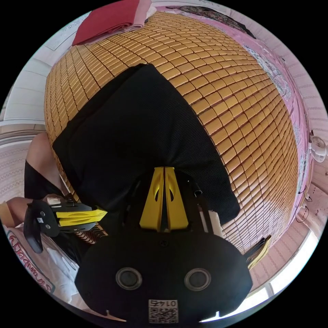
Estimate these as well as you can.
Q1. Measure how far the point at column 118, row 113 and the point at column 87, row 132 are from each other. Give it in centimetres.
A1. Roughly 7.0 cm.

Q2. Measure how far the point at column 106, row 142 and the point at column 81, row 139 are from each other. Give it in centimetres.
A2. Roughly 6.3 cm.

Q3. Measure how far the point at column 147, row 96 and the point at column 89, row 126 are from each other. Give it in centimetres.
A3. Roughly 11.3 cm.

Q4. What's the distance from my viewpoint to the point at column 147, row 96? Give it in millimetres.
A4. It's about 120 mm away.

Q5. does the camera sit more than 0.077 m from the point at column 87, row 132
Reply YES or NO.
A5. YES

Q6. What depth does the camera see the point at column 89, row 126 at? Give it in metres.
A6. The point at column 89, row 126 sits about 0.131 m away.

